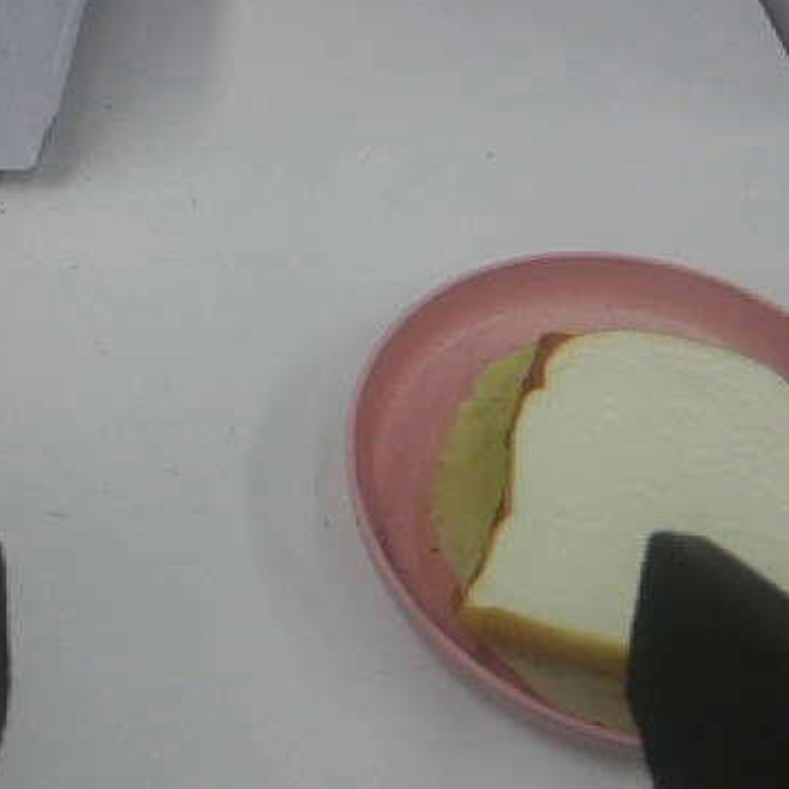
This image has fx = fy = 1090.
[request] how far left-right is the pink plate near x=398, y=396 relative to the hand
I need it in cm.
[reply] 3.7 to the right
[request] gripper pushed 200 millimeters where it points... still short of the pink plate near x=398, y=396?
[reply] Yes.
